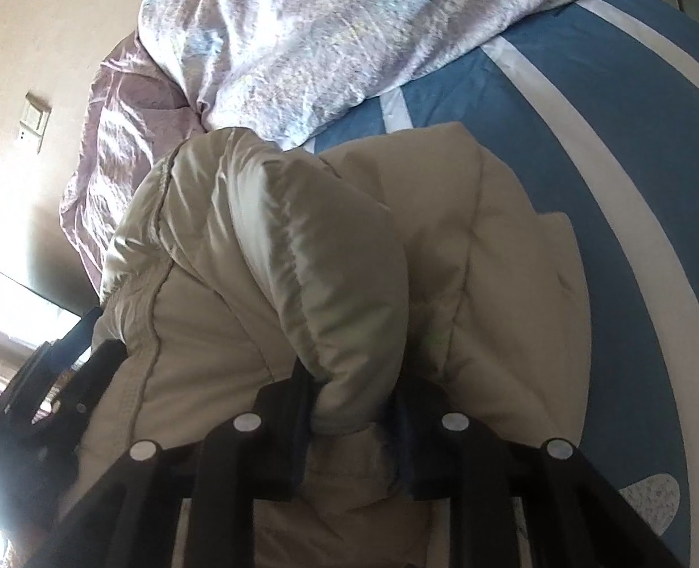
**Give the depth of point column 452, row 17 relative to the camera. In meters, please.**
0.250 m from the camera.

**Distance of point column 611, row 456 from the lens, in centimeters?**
It's roughly 10.8 cm from the lens.

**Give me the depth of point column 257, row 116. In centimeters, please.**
About 37.7 cm from the camera.

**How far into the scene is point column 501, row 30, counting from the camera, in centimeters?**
Depth: 25.7 cm.

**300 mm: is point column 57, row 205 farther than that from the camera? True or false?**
true

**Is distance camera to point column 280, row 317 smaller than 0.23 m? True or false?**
true

